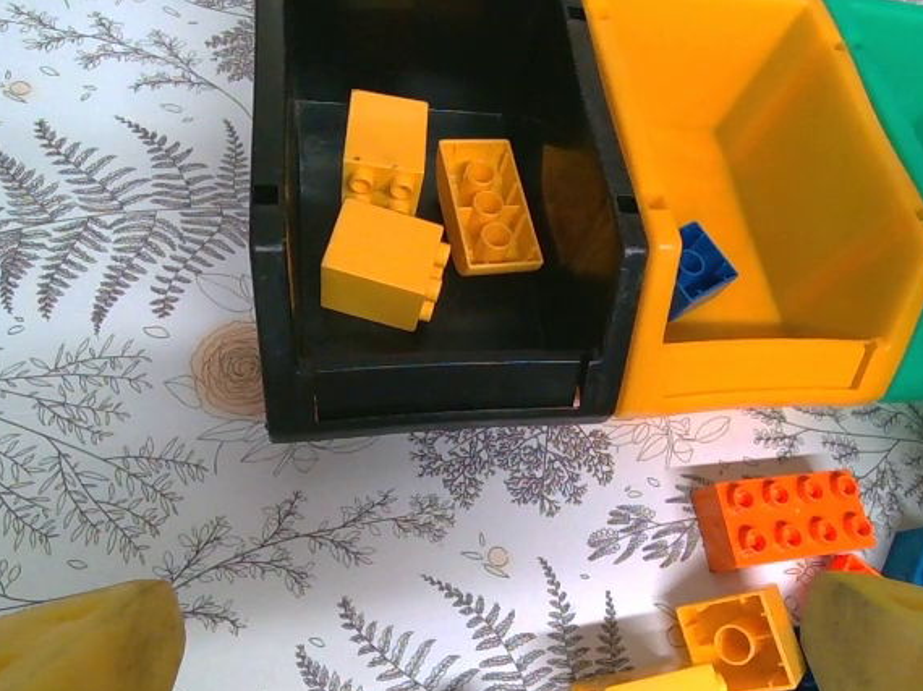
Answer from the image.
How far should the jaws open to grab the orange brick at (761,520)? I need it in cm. 3.0 cm.
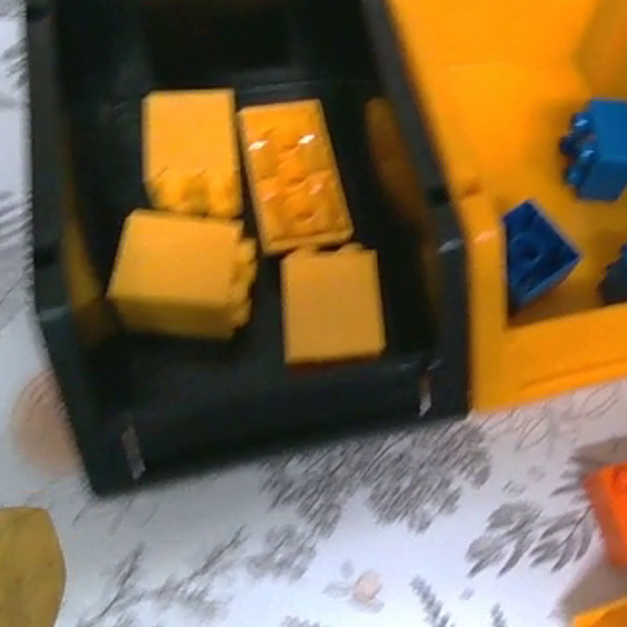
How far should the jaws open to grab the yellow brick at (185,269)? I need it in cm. 4.4 cm.
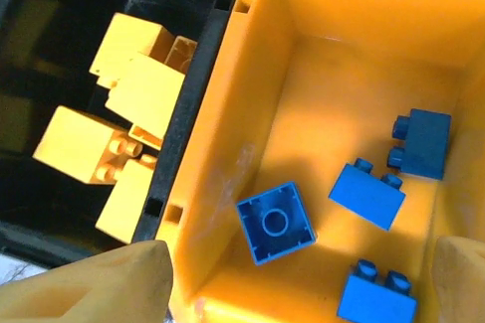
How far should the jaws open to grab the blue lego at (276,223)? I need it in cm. 3.2 cm.
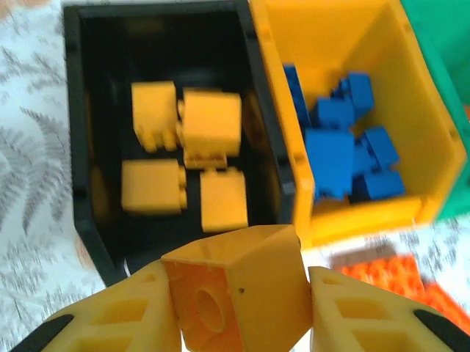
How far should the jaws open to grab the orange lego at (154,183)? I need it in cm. 4.3 cm.
